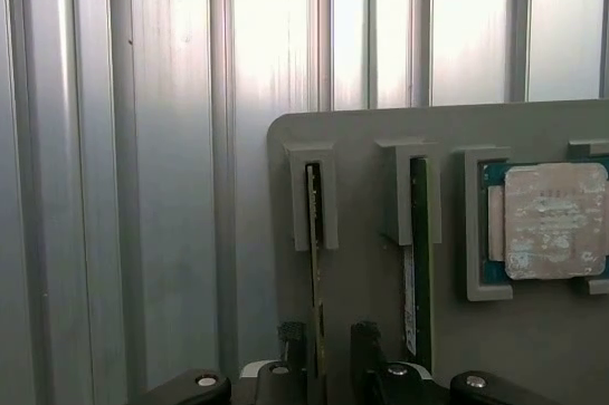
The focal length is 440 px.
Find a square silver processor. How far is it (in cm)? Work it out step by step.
Location: (558, 211)
Endpoints: (552, 163), (552, 278)
Span in the image = 278 - 163 = 115 px
True span: about 4.3 cm
Distance = focal length * true span / span in the image = 440 * 4.3 / 115 = 16.5 cm
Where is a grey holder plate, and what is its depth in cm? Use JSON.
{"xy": [562, 340], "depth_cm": 17.7}
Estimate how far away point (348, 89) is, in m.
0.176
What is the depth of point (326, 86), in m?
0.177
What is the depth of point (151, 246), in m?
0.181
